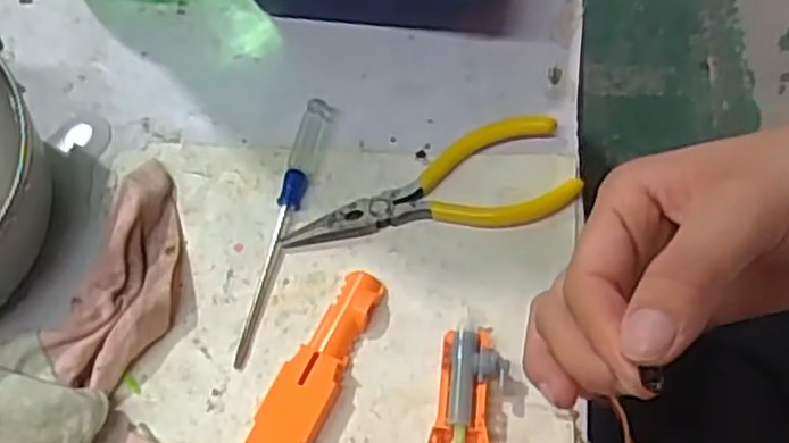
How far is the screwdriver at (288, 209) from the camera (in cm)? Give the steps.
Edges: (324, 101), (235, 367)
Real size parallel to the image plane ≈ 12.3 cm
Size in pixels = sqrt((324 - 235)^2 + (367 - 101)^2) = 280 px
Focal length ≈ 810 px
Distance = focal length * real size / size in pixels = 810 * 12.3 / 280 = 35.6 cm
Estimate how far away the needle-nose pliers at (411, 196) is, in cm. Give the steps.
Edges: (279, 246), (581, 181)
Real size parallel to the image plane ≈ 13.5 cm
Size in pixels = sqrt((581 - 279)^2 + (246 - 181)^2) = 309 px
Distance = focal length * real size / size in pixels = 810 * 13.5 / 309 = 35.4 cm
